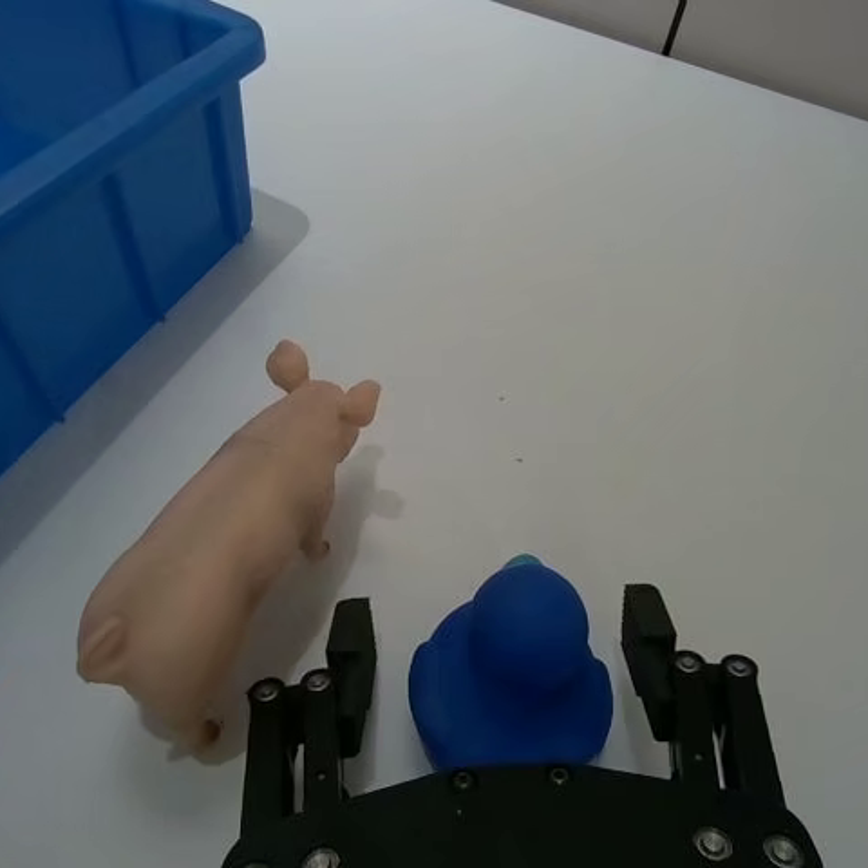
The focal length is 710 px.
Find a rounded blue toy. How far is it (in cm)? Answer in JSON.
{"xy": [507, 682], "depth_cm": 14.7}
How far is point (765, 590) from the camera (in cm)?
21.0
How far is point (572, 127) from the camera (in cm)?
35.4
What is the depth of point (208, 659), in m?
0.136
